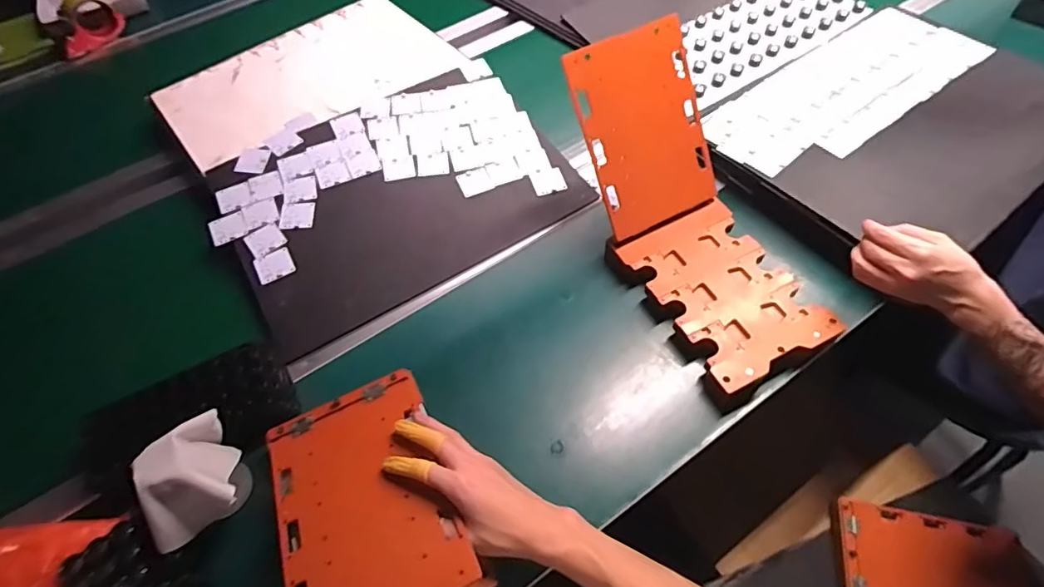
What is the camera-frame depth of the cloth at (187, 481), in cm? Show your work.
Edges: (142, 511), (240, 451)
True span parallel to the image plane ~ 11.3 cm
Apparent span = sqrt((240 - 142)**2 + (511 - 451)**2) = 115 px
Focal length ~ 520 px
Depth = focal length * true span / apparent span = 520 * 11.3 / 115 = 51.1 cm
